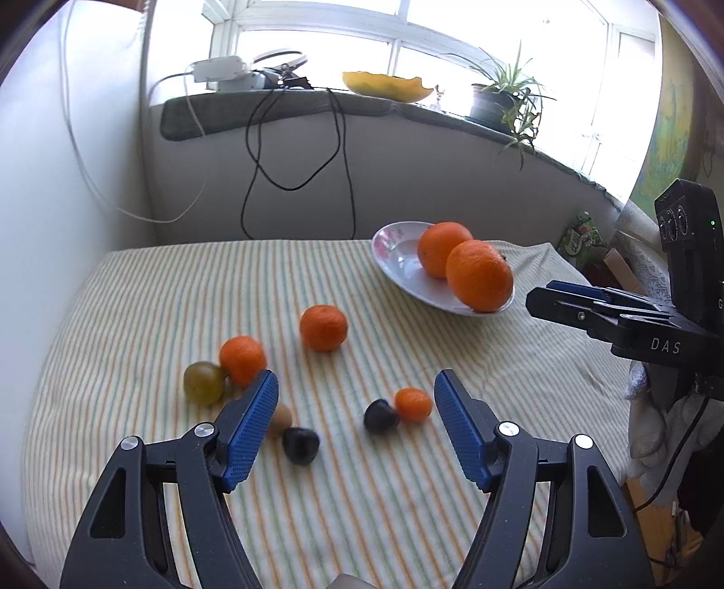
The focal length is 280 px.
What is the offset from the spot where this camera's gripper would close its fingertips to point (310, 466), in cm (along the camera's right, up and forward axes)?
(-3.0, -7.2, 2.6)

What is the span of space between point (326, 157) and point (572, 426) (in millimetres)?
543

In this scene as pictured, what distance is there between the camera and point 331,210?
544 millimetres

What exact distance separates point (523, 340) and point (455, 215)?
433 mm

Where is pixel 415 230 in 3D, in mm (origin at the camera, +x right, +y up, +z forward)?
(80, 96, 366)

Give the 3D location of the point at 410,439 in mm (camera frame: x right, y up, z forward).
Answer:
(39, -99, 179)

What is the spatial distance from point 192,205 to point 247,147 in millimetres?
156

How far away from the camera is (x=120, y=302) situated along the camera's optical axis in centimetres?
22.2

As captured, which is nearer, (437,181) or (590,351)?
(590,351)

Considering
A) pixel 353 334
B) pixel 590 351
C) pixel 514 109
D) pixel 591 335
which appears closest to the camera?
pixel 591 335

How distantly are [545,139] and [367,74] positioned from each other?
1.596m

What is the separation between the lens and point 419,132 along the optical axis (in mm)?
467

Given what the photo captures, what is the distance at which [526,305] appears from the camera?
151 millimetres

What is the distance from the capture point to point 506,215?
0.657 metres

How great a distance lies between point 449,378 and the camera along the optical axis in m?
0.107

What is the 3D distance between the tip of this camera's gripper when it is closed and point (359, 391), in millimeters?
85

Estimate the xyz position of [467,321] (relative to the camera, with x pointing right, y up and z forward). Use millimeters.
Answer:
(121, -22, 287)

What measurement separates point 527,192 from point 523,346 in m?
0.566

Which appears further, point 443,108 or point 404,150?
point 443,108

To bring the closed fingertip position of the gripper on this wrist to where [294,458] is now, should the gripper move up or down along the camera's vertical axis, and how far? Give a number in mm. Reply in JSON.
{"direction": "down", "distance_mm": 61}

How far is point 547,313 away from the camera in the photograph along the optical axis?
0.459ft

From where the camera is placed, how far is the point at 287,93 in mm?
367

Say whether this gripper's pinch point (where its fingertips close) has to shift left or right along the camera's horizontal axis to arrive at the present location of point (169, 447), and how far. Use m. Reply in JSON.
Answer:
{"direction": "left", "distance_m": 0.058}

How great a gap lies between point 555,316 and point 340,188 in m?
0.469

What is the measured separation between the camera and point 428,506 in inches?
5.60

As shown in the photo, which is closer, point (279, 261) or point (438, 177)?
point (279, 261)

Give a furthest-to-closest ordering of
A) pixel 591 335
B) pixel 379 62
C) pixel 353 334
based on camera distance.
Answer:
pixel 379 62, pixel 353 334, pixel 591 335
